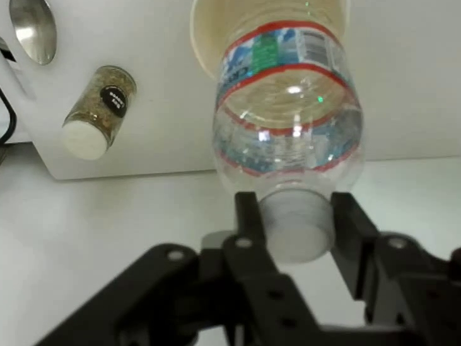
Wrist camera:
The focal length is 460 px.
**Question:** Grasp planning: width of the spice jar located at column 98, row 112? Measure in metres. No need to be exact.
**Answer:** 0.04 metres.

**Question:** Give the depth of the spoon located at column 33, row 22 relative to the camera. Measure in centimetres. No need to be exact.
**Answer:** 39 centimetres.

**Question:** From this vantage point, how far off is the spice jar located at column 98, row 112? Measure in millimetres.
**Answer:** 381 millimetres.

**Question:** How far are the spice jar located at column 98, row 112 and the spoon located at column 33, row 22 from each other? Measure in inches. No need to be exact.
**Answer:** 4 inches.

